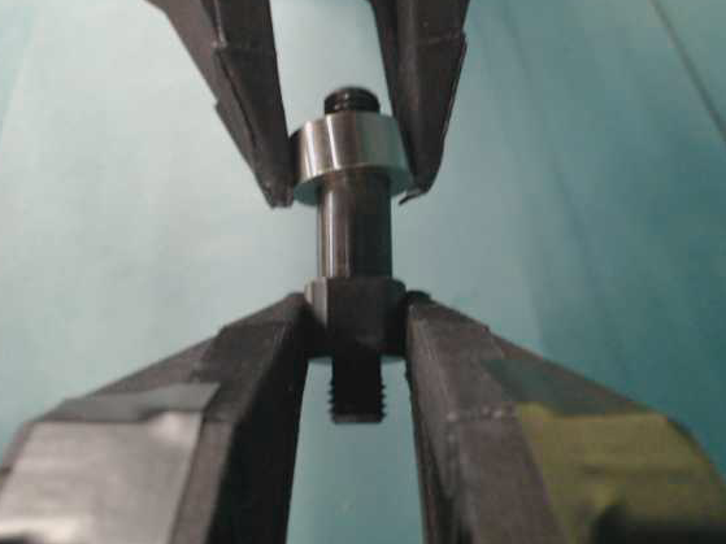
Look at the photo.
[request] Estimate how far from the lens the point at (150, 78) is. (Unit: centimeters)
[reply] The camera is separated from the point at (150, 78) by 42.7 centimetres.
[request] Pick the nearer of the point at (596, 25) and the point at (143, 391).
[reply] Looking at the point at (596, 25) and the point at (143, 391), the camera sits closer to the point at (143, 391).
[request] Which one is more in the foreground, the point at (307, 217) or the point at (139, 81)?
[reply] Of the point at (307, 217) and the point at (139, 81), the shallower in depth is the point at (307, 217).
[request] What is the distance between the camera and the point at (613, 231)? (Unit: centimeters)
[reply] The image puts the point at (613, 231) at a depth of 31.8 centimetres.
[request] camera to the point at (440, 114) distance pls
(Unit: centimeters)
[reply] The point at (440, 114) is at a depth of 16.5 centimetres.
[request] Give the 3D distance separating the point at (596, 25) and the point at (613, 231). (Unit: centimeters)
[reply] The segment joining the point at (596, 25) and the point at (613, 231) has a length of 13.2 centimetres.
[request] Tell me the distance between the point at (440, 114) and the point at (307, 217). (Unit: centimeters)
[reply] The segment joining the point at (440, 114) and the point at (307, 217) has a length of 18.6 centimetres.
